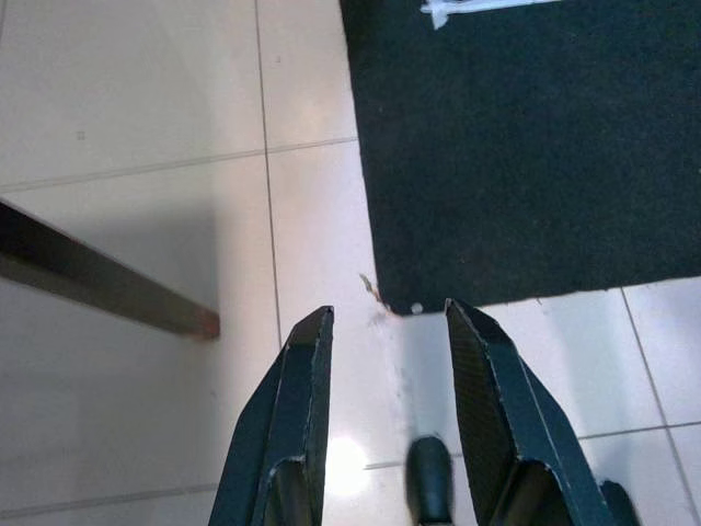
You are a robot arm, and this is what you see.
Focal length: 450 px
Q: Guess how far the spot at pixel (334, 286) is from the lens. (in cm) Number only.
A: 72.5
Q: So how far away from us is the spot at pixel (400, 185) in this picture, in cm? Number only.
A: 77.3
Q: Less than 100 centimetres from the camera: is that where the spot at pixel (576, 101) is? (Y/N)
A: Y.
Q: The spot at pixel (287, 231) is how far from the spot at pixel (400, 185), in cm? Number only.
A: 20.9
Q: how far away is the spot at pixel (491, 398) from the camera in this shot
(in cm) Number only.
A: 7.7
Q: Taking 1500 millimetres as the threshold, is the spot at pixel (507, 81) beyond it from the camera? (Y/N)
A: N.
